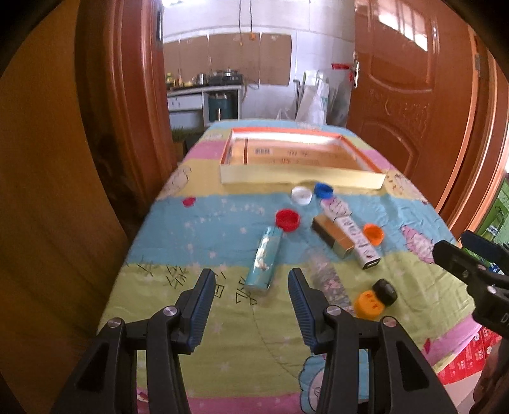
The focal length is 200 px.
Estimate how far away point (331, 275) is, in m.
0.166
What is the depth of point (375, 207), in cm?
27.0
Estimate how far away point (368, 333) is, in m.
0.062
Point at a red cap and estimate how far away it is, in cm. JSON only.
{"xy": [287, 219], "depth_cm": 24.3}
